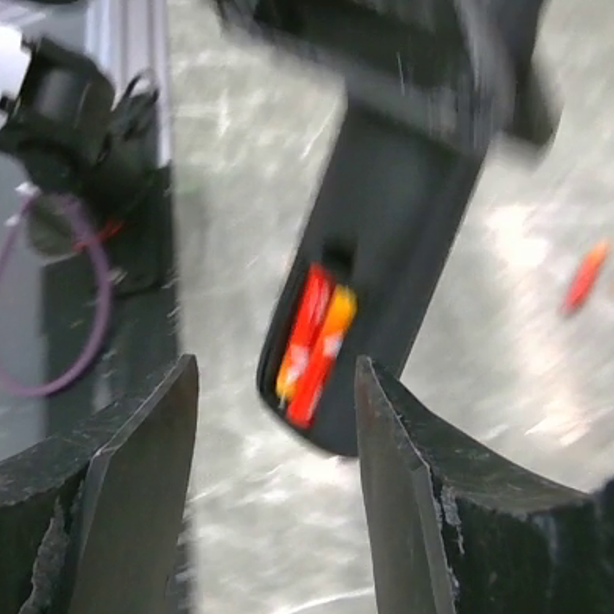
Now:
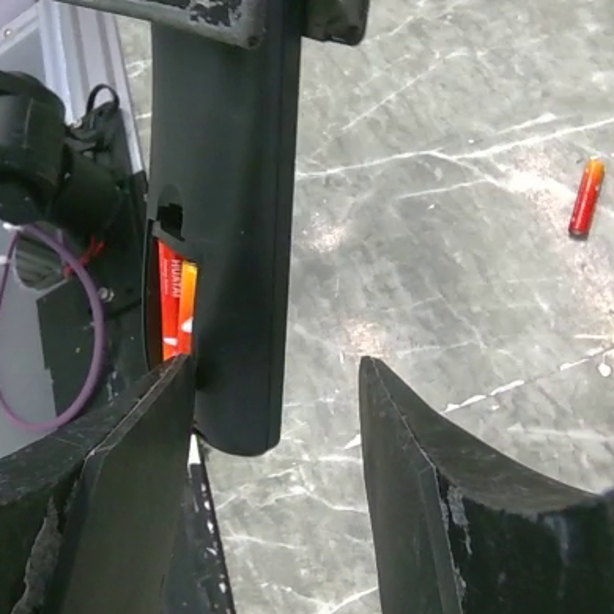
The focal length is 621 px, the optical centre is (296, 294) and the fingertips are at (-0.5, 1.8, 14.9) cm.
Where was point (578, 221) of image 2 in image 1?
[571, 301]
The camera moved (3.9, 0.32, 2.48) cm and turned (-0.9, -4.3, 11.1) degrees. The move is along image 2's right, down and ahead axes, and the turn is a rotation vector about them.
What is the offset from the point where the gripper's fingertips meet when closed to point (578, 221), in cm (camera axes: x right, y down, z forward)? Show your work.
In image 1: (571, 301)
Lens distortion: small
Corrected for the turn = (571, 301) rotated by (0.9, 4.3, -11.1) degrees = (624, 232)
Disparity in x = 624 - 578 = 46 px
Pixels from centre = 624 - 296 = 328 px
Depth = (focal length * move right - pixels from centre * move ahead) / disparity = (621 * 3.9 - 328 * 2.48) / 46 = (2421.9 - 813.44) / 46 = 1608.46 / 46 = 35.0 cm
Right of the camera = (x - centre x) * depth / focal length = (578 - 296) * 35.0 / 621 = 15.9 cm
Down from the camera = (y - centre y) * depth / focal length = (221 - 294) * 35.0 / 621 = -4.1 cm
Offset = (right, down, depth) - fingertips = (15.9, -4.1, 35.0) - (-0.5, 1.8, 14.9) = (16.4, -5.9, 20.1) cm
Would closing now pinch that exact spot? no
